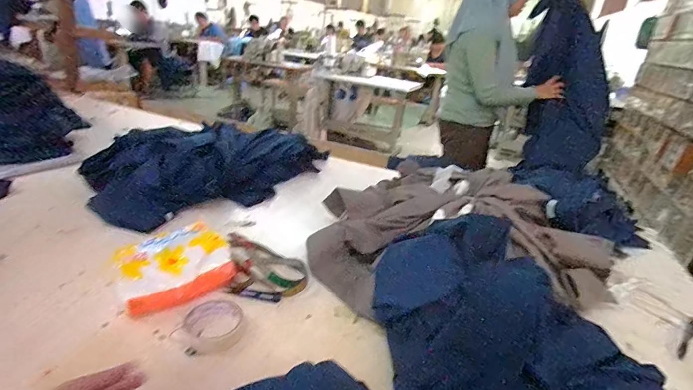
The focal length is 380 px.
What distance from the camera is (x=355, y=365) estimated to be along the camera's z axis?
0.561 metres

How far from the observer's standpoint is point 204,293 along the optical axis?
634 mm

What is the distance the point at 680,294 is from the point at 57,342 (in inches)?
44.09

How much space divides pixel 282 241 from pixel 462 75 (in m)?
1.191

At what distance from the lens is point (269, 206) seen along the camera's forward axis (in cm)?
97.4

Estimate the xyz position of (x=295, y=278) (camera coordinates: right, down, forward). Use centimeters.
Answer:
(-9.2, 15.1, 67.9)

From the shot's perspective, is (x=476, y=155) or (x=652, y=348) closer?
(x=652, y=348)

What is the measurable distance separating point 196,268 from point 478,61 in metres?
1.422

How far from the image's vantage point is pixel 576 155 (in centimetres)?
164.9

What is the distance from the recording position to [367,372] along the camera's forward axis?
1.808ft

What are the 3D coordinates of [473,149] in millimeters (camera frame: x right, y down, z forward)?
(597, -212, 1770)

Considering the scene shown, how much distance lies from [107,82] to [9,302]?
1782 mm

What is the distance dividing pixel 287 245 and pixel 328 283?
0.159 meters

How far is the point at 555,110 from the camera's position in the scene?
166.7cm

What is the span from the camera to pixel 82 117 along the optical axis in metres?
1.533

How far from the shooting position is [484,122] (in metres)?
1.703

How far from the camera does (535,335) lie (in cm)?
52.7

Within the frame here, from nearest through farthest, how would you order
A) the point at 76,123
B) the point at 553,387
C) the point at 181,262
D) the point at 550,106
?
the point at 553,387 → the point at 181,262 → the point at 76,123 → the point at 550,106

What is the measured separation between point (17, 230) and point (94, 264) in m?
0.251

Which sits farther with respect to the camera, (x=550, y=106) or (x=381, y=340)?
(x=550, y=106)

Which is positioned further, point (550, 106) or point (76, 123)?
point (550, 106)

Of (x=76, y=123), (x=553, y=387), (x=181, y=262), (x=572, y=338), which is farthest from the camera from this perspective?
(x=76, y=123)

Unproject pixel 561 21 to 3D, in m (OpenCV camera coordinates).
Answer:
(0.907, -0.732, 1.585)
